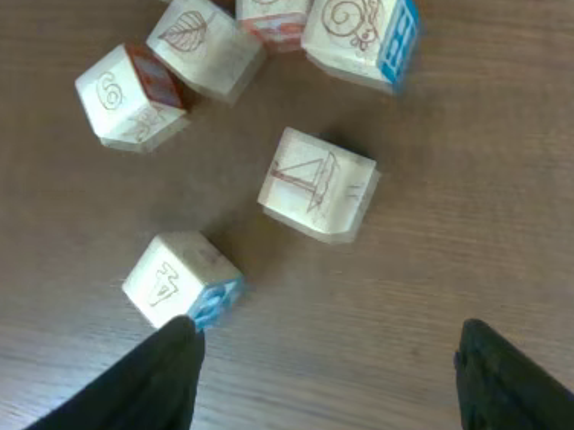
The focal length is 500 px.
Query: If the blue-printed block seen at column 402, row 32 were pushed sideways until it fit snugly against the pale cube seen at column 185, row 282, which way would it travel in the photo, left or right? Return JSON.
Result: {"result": "left"}
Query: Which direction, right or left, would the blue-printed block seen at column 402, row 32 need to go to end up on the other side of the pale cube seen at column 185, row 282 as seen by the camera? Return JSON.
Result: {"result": "left"}
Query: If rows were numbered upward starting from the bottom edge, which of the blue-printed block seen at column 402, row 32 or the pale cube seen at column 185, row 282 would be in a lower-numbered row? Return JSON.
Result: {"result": "the pale cube"}
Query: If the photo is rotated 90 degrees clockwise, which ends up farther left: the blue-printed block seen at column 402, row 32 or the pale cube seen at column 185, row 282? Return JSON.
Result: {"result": "the pale cube"}
